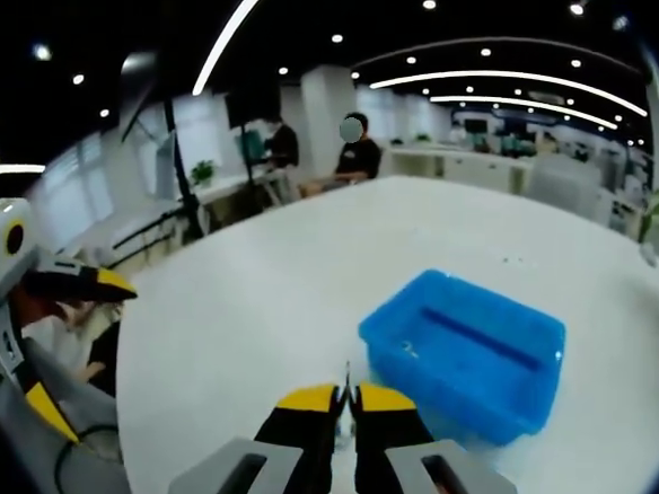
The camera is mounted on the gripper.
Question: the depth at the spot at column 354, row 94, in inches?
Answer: 131.4 inches.

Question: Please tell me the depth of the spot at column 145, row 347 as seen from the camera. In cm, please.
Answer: 25.7 centimeters.

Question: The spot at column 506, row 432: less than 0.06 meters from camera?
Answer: No.

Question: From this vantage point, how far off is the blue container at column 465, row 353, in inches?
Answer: 7.7 inches.

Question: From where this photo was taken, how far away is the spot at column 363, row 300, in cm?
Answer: 30.5 centimeters.

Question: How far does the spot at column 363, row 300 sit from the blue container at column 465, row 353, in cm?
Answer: 14.7 centimeters.

